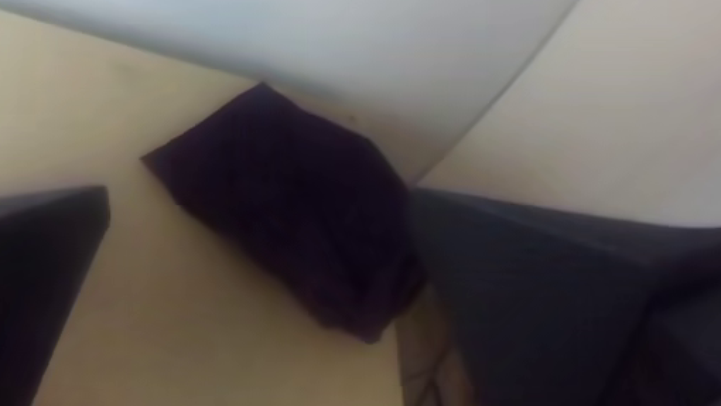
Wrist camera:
(1) Which lies at a shorter distance from the camera: pixel [354, 169] or pixel [95, 386]?
Solution: pixel [95, 386]
(2) Which of these is closer to the viewer: pixel [485, 177] or pixel [487, 16]?
Solution: pixel [487, 16]
(3) Estimate how far from the lens pixel [383, 350] is. Roughly is fine.
Solution: 0.48 m
